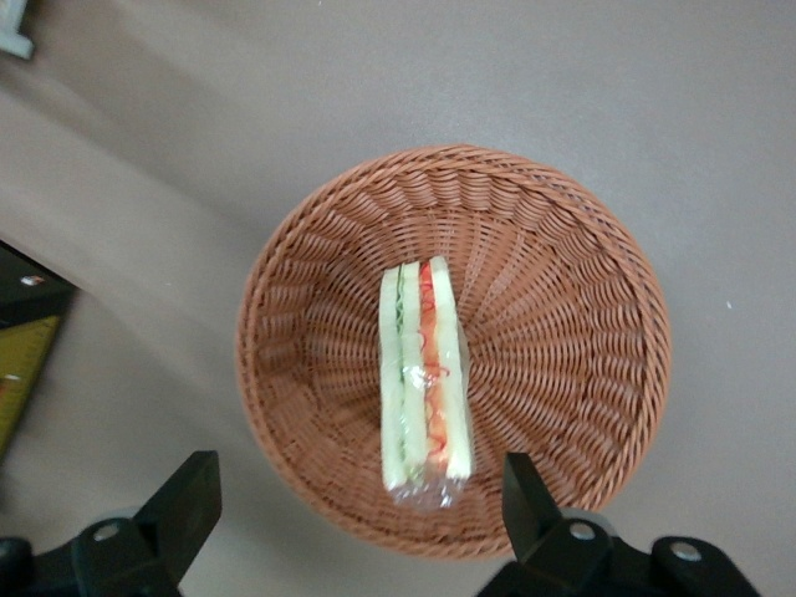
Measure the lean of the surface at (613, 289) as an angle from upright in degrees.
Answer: 29°
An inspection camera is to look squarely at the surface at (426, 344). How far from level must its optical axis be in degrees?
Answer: 48°
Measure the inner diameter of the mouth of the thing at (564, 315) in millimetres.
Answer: 274 mm
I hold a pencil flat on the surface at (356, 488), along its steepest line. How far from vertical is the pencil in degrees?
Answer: 33°
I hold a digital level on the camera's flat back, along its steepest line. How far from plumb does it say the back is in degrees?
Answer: 78°
